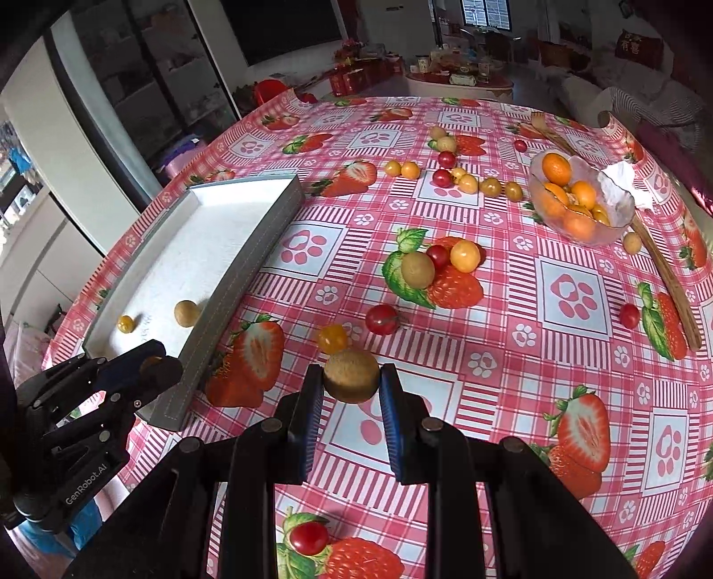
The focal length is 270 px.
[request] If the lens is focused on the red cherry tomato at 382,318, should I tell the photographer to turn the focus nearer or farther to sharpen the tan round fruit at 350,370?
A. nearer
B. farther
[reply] A. nearer
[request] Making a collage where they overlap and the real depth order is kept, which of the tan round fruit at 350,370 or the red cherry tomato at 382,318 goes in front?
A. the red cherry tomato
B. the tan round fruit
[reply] B. the tan round fruit
